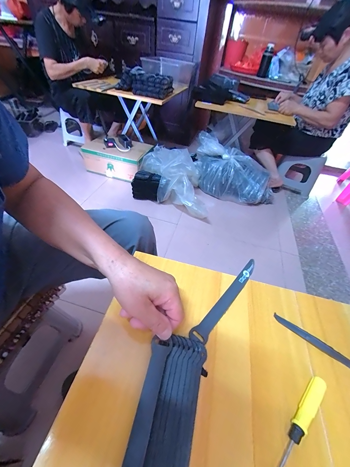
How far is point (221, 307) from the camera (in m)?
0.33
